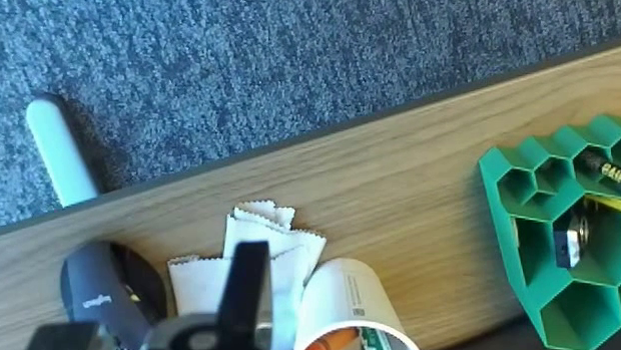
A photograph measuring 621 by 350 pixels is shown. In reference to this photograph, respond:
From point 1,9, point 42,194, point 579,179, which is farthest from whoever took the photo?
point 42,194

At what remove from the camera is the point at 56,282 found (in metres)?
0.546

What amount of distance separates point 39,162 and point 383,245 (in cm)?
93.7

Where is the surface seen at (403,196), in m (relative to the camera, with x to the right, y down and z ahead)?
(0.067, 0.015, 0.528)

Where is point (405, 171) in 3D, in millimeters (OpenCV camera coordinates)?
(68, -2, 521)

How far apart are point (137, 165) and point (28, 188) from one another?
19.8cm

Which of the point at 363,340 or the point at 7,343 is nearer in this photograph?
the point at 363,340

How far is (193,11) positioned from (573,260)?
900mm

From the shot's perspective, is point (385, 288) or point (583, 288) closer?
point (583, 288)

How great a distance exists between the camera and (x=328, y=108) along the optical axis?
1277mm

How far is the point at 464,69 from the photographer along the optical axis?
48.96 inches

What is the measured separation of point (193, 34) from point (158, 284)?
76.4 centimetres

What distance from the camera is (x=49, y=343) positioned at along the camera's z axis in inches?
4.45

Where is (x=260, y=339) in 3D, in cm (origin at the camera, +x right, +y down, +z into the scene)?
(-0.9, 3.0, 13.6)

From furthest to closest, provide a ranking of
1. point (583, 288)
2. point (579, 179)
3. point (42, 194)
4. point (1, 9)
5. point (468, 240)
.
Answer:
point (42, 194) → point (1, 9) → point (468, 240) → point (583, 288) → point (579, 179)

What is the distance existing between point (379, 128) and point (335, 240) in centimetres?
9.1

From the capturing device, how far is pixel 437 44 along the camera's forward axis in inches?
48.46

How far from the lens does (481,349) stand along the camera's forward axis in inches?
22.21

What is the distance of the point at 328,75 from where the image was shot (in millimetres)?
1256

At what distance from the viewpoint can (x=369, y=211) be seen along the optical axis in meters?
0.532

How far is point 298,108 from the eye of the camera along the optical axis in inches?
50.33

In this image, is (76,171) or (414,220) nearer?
(414,220)

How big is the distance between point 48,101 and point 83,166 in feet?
0.403
